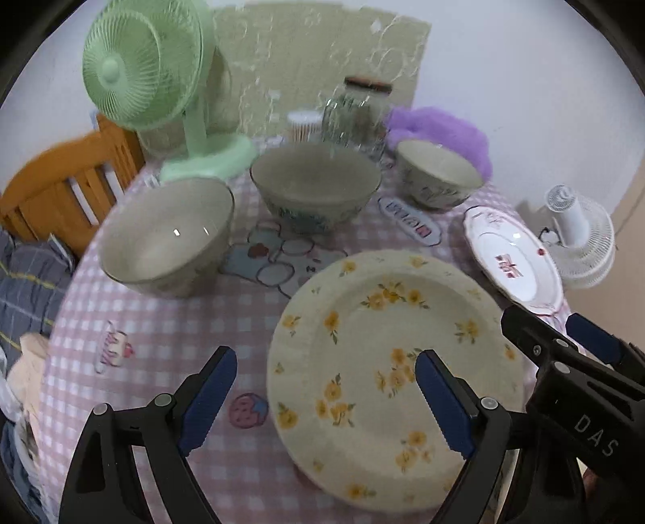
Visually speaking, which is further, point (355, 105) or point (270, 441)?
point (355, 105)

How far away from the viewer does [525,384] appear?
0.17 m

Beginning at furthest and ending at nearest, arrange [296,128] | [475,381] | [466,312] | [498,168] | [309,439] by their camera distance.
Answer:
[498,168], [296,128], [466,312], [475,381], [309,439]

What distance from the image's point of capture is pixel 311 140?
0.33 m

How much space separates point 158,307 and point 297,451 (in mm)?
175

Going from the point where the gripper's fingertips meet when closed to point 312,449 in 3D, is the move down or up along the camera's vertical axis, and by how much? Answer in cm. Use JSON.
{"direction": "down", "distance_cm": 6.2}

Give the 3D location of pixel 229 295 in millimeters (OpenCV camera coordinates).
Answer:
(-85, 12, 210)

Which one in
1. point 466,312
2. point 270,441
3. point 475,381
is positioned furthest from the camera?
point 466,312

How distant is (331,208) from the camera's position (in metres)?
0.19

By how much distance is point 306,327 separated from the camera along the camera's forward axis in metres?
0.17

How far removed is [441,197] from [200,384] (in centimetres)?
29.5

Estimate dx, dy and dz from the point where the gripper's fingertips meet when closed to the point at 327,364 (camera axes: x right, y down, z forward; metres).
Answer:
(0.002, 0.023, 0.036)

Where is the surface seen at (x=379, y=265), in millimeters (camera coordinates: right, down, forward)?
(45, -14, 202)

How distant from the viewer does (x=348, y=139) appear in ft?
1.09

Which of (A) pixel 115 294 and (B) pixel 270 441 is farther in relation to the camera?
(A) pixel 115 294

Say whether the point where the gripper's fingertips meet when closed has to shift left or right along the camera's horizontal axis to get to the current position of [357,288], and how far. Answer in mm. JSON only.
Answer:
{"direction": "right", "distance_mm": 26}

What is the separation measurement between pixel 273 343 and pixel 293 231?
142 mm

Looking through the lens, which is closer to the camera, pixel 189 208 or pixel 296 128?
pixel 189 208

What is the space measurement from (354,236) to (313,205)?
3.46 inches

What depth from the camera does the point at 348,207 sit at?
0.20m

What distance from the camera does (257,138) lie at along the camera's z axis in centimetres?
40.1

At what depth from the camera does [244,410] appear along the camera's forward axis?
0.16 meters

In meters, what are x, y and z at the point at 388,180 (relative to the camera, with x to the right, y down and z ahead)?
(0.096, -0.153, 0.344)

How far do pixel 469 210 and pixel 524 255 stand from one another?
120 mm

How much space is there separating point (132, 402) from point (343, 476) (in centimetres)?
17.3

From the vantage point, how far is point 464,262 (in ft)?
0.85

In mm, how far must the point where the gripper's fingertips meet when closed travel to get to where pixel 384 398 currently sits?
76
